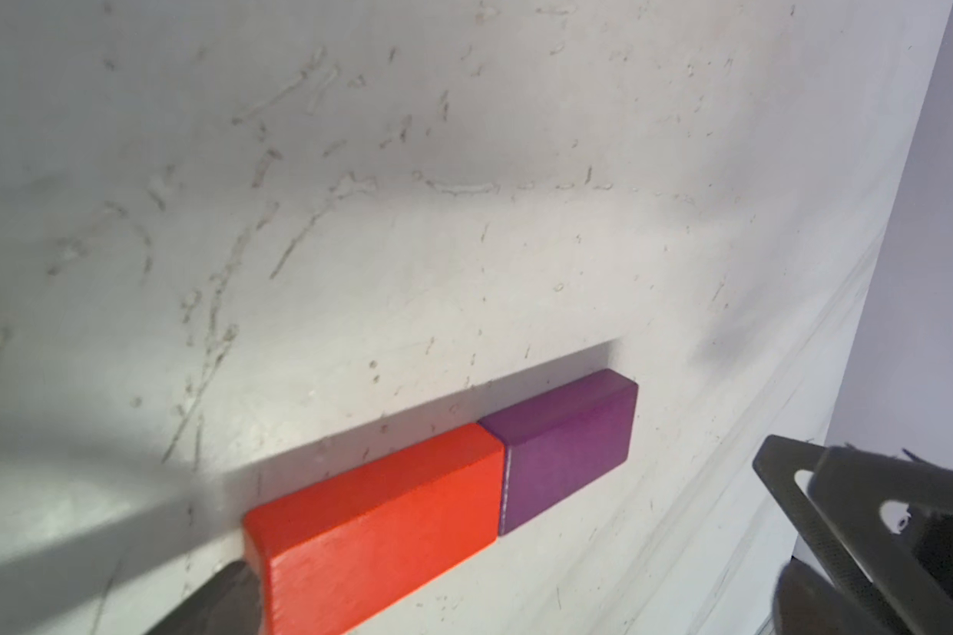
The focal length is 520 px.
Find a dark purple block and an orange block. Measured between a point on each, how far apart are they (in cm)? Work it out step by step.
Dark purple block: pixel (567, 431), depth ≈ 15.2 cm
Orange block: pixel (347, 543), depth ≈ 10.7 cm
Gap in the image plane ≈ 5.1 cm
Depth gap = 15.2 − 10.7 = 4.5 cm
Straight-line distance = √(gap in the image plane² + depth gap²) = √(5.1² + 4.5²) = 6.8 cm
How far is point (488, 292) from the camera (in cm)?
13.5
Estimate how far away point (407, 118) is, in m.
0.11
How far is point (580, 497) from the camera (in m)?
0.20
